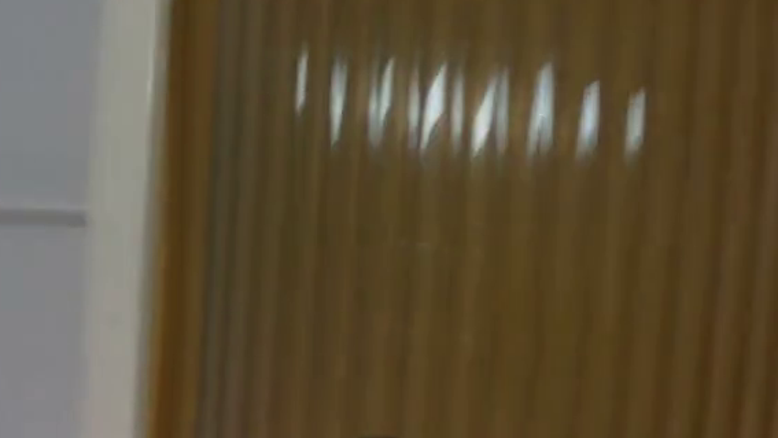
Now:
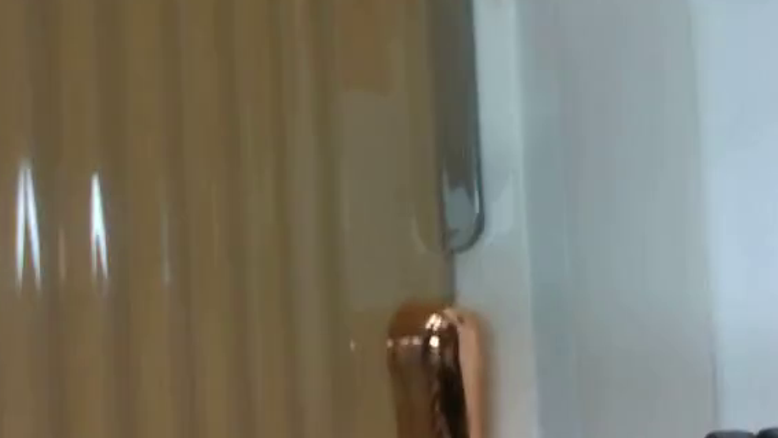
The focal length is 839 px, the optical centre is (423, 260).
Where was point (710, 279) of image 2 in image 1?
out of view
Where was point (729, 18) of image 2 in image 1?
out of view
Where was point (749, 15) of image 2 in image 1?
out of view
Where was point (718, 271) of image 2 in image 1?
out of view
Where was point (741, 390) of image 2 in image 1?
out of view
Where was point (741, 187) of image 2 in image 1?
out of view
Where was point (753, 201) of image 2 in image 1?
out of view
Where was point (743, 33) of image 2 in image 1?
out of view
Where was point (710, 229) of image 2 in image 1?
out of view
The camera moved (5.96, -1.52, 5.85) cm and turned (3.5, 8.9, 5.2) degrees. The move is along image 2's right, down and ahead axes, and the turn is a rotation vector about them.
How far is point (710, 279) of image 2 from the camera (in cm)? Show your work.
Same point in image 1: out of view, so can't triangulate
Estimated depth ≈ 25.1 cm
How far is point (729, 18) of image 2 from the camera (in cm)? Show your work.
Same point in image 1: out of view, so can't triangulate
Estimated depth ≈ 24.8 cm
